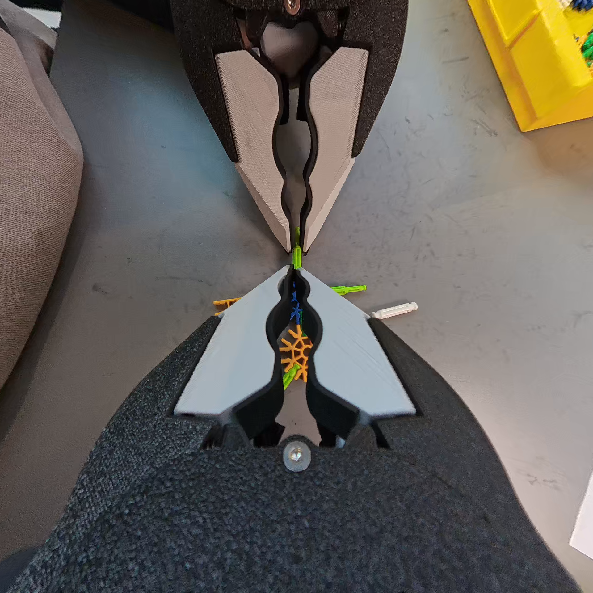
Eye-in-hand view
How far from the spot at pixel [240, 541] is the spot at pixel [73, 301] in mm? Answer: 177
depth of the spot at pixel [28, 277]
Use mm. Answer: 133
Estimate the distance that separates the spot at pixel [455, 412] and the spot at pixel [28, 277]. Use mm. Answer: 201
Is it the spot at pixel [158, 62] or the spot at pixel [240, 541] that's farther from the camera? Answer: spot at pixel [158, 62]
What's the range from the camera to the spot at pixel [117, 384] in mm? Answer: 153
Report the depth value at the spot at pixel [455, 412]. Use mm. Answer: 64
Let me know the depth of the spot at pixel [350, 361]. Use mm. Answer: 79
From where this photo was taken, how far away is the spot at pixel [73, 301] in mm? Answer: 155
